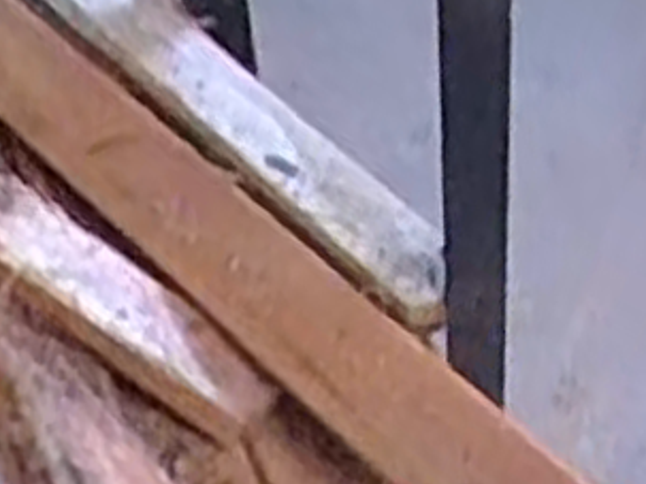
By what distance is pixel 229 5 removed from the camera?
1181 mm

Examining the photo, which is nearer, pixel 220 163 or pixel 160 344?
pixel 160 344

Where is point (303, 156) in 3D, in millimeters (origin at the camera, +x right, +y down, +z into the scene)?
(-12, -54, 966)

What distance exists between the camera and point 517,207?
2.412m

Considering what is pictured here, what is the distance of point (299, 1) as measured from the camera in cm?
113.0

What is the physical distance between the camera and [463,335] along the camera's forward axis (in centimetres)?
85.9

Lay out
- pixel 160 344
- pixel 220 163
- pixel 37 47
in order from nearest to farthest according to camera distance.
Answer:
pixel 160 344 → pixel 220 163 → pixel 37 47

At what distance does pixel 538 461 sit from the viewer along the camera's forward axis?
2.455 ft

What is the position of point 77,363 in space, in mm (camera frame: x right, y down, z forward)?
(-127, 64, 820)

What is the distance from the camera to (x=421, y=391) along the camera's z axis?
797 millimetres

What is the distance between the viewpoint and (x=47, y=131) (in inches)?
39.61

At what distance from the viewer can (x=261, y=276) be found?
2.863 ft

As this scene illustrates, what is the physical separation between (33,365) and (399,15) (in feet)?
1.304

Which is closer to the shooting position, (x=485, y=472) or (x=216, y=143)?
(x=485, y=472)

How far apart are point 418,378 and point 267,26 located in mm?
445

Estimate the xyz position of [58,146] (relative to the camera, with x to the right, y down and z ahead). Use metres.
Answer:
(-0.167, -0.062, 0.996)

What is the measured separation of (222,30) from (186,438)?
0.466m

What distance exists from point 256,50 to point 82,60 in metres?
0.180

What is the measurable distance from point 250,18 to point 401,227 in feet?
1.093

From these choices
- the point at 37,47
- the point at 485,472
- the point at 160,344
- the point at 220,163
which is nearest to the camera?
the point at 485,472

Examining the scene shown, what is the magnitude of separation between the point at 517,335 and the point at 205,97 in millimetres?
1357

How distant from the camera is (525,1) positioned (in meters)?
2.439
